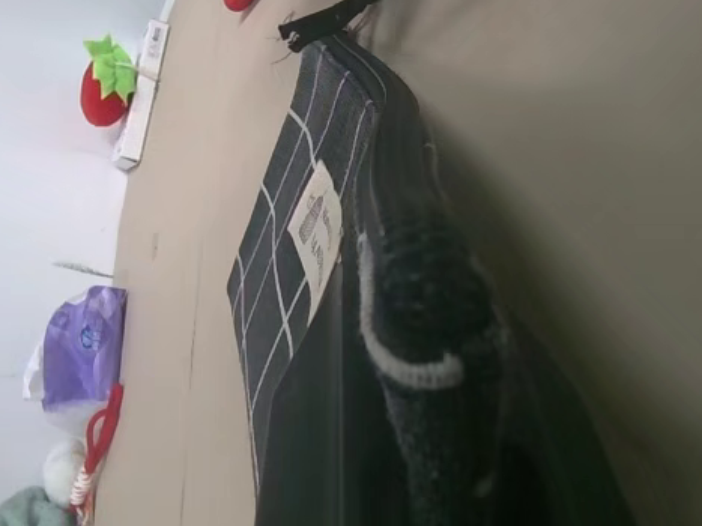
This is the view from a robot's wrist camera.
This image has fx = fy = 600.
Query: which one is more distant point (459, 12) or point (272, 465)
Result: point (459, 12)
Query: Find the distance between point (570, 27) and the camera. I need it in cm.
Result: 12.1 centimeters
Query: Tell me if point (145, 96) is nearer to the camera than 100 centimeters. Write 1 for yes and 0 for no.
Result: 1
Query: Determine the distance from point (570, 27) to point (145, 96). I need it in cm.
Result: 66.8 centimeters
Query: Which is farther from the spot the photo was taken from, point (585, 314) or point (205, 505)?
Result: point (205, 505)
Query: Tell me the distance from the camera to point (571, 230). I need it in cm.
Result: 10.8 centimeters
